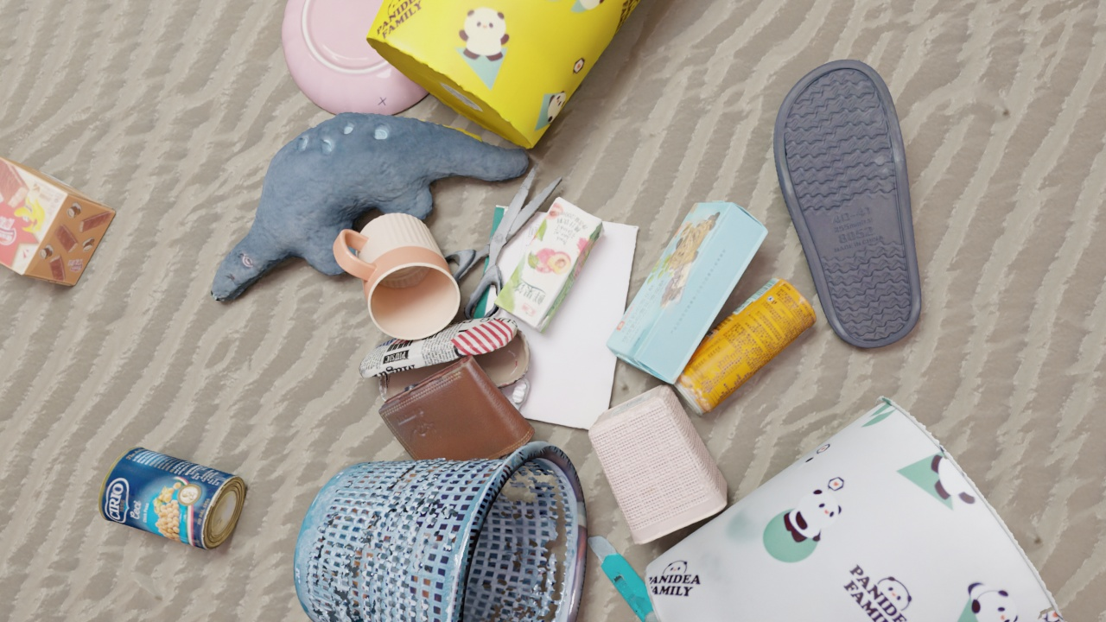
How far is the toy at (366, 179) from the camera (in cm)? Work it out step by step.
Edges: (219, 301), (504, 147)
Physical size ≈ 32.5 cm
Size in the image = √((504 − 219)² + (301 − 147)²) = 324 px
Focal length ≈ 790 px
Depth = focal length × physical size / size in the image = 790 × 32.5 / 324 = 79.2 cm
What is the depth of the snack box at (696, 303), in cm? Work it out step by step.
Edges: (740, 206), (636, 368)
Physical size ≈ 18.2 cm
Size in the image = √((740 − 636)² + (368 − 206)²) = 193 px
Depth = focal length × physical size / size in the image = 790 × 18.2 / 193 = 74.5 cm
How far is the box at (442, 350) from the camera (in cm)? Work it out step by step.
Edges: (359, 370), (528, 346)
Physical size ≈ 16.3 cm
Size in the image = √((528 − 359)² + (370 − 346)²) = 171 px
Depth = focal length × physical size / size in the image = 790 × 16.3 / 171 = 75.3 cm
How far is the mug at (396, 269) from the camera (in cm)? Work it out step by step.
Edges: (368, 222), (435, 334)
Physical size ≈ 12.3 cm
Size in the image = √((435 − 368)² + (334 − 222)²) = 131 px
Depth = focal length × physical size / size in the image = 790 × 12.3 / 131 = 74.2 cm
